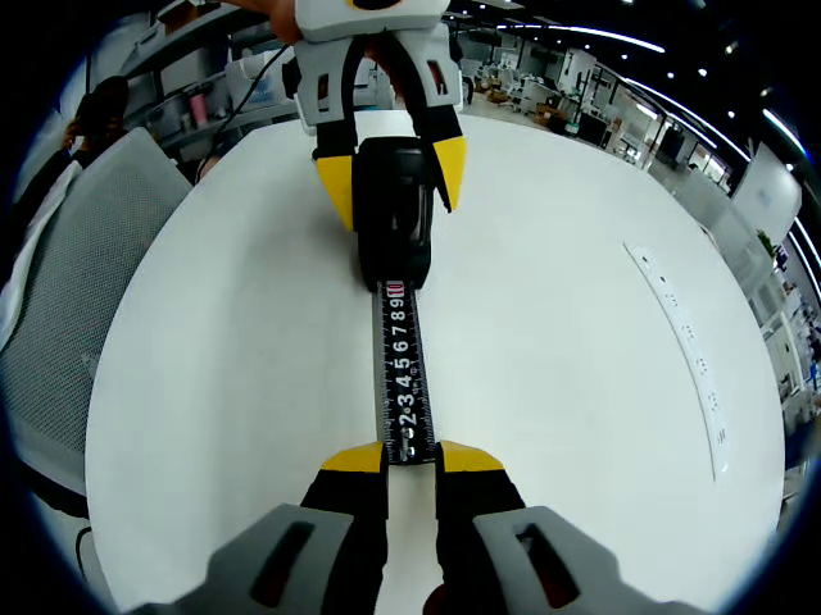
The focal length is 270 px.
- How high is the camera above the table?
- It's 0.142 metres up.
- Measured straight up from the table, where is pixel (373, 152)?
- Its height is 0.083 metres.
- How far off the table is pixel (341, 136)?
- Its height is 0.092 metres.
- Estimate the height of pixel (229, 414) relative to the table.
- Its height is 0.000 metres.
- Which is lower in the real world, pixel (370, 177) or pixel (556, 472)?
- It's pixel (556, 472).
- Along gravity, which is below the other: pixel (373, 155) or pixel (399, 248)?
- It's pixel (399, 248).
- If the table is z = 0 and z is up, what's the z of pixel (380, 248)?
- It's 0.037 metres up.
